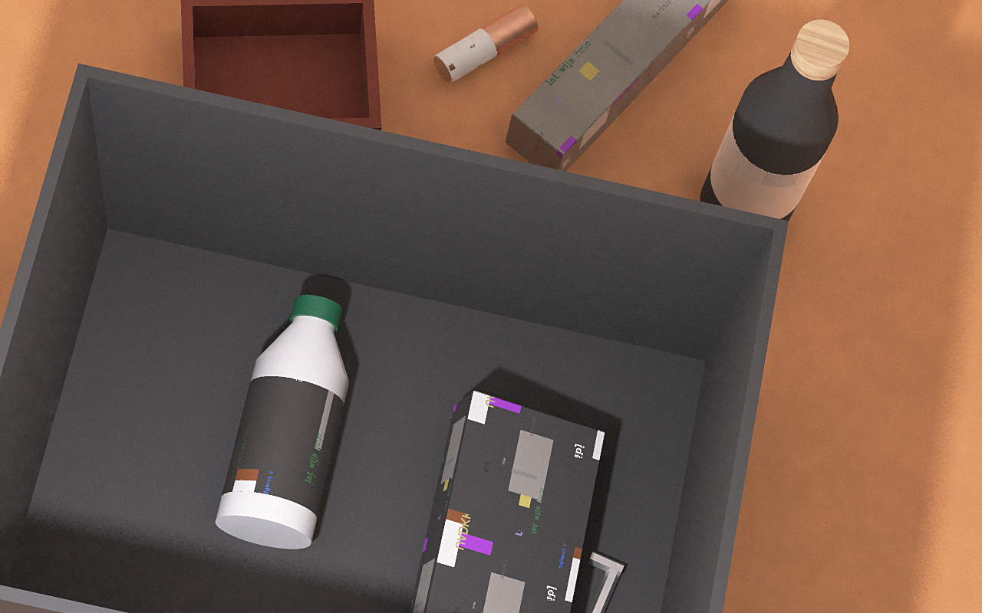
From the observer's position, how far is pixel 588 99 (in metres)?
1.572

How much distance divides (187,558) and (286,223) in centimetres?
21.1

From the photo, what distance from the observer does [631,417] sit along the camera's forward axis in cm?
154.3

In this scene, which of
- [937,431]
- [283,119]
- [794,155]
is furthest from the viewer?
[937,431]

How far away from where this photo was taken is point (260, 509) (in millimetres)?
1440

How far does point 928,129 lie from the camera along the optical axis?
5.372 feet

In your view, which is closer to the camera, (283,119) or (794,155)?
(283,119)

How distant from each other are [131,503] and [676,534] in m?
0.331

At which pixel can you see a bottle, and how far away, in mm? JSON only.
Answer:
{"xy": [287, 432], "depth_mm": 1458}

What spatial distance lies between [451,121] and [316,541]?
0.296 meters

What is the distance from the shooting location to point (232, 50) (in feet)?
5.271

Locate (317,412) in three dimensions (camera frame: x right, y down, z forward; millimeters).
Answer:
(-103, 63, 1469)

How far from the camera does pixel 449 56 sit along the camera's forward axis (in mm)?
1600

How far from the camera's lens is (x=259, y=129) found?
137.1cm

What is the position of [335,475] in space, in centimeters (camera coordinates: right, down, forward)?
(-9.5, 10.3, 151.2)

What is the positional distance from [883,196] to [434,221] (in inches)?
13.37

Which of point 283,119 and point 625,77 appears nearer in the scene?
point 283,119

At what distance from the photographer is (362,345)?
1543 mm
